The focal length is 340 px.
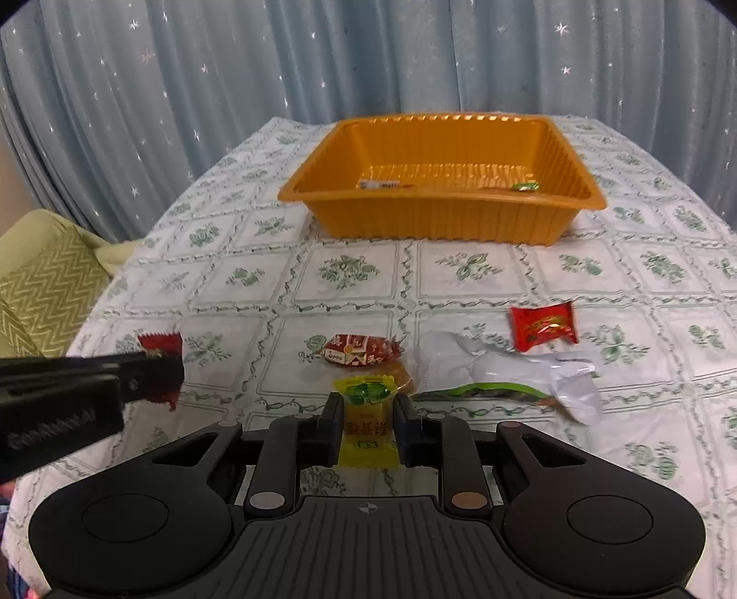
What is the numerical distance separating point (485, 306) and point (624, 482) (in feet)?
0.638

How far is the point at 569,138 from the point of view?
0.457m

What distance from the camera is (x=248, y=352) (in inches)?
9.62

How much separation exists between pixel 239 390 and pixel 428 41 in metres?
0.719

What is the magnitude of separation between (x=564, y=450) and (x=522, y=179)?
376 mm

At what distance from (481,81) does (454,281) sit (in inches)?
24.50

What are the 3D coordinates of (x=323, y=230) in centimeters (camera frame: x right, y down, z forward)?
(-4.5, -9.0, 34.1)

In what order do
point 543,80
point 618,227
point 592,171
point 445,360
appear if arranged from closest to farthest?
point 445,360 < point 618,227 < point 592,171 < point 543,80

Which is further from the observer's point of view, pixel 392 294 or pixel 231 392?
pixel 392 294

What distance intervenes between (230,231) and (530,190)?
13.49 inches

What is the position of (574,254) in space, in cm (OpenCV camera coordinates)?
(18.2, -5.7, 26.2)

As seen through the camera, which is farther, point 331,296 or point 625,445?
point 331,296

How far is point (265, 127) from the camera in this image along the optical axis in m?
0.659

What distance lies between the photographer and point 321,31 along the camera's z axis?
55.2 cm

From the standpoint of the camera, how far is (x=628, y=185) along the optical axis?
0.329 m

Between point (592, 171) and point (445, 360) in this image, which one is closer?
point (445, 360)

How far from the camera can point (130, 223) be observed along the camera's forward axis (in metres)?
0.958

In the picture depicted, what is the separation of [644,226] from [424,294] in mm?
268

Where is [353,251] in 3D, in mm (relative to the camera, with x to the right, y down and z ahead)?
(-13, -61, 310)

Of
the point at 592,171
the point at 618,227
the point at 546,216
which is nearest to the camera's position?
the point at 546,216

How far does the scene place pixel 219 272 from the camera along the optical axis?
32.6cm

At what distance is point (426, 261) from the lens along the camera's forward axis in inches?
11.17

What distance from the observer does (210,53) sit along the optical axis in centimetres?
57.2
